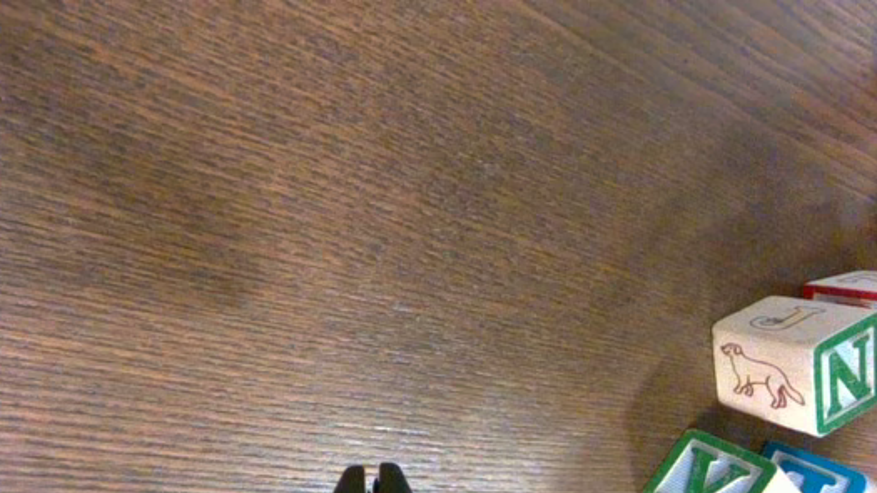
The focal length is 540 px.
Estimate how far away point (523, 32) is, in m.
0.137
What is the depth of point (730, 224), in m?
0.171
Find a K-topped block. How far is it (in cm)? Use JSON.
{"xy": [797, 345], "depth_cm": 15.1}
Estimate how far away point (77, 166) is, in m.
0.108
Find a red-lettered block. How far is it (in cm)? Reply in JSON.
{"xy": [867, 289], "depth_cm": 17.1}
